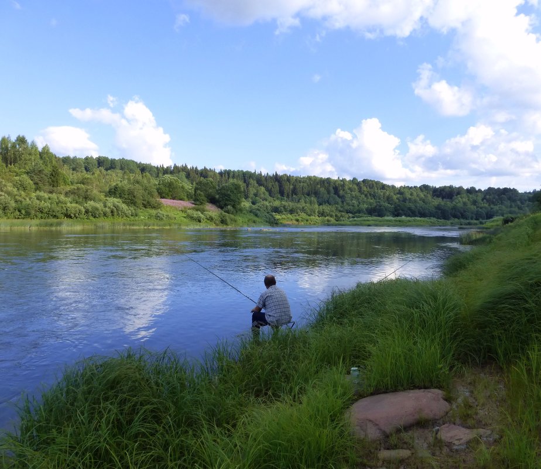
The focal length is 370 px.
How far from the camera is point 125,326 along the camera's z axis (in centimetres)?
980

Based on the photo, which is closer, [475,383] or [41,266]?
[475,383]

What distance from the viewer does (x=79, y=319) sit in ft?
33.8

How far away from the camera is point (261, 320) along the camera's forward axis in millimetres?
8695

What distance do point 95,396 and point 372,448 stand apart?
317cm

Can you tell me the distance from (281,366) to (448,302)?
3.13 m

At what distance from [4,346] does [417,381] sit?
849 centimetres

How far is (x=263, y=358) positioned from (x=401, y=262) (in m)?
19.6

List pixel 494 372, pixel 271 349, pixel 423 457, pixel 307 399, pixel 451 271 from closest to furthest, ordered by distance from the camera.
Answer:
pixel 423 457
pixel 307 399
pixel 494 372
pixel 271 349
pixel 451 271

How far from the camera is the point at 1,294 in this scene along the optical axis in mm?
12820

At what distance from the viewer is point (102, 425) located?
12.6 ft

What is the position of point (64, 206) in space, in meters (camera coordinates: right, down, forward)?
(-29.70, -4.04, 52.69)

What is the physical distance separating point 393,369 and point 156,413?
3.09 metres

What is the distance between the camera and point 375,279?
16.8 meters

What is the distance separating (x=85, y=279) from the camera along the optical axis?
15984 millimetres

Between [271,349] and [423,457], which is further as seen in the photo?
[271,349]

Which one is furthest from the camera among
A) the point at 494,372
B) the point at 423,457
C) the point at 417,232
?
the point at 417,232

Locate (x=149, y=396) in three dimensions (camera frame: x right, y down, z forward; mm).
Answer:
(-1501, 1997, 4523)

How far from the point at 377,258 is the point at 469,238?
19.3m

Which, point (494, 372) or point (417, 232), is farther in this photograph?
point (417, 232)

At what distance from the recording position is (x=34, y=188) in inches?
2477

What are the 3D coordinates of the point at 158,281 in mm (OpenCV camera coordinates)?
(-4972, 2077, 16234)

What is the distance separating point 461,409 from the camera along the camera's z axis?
13.6ft
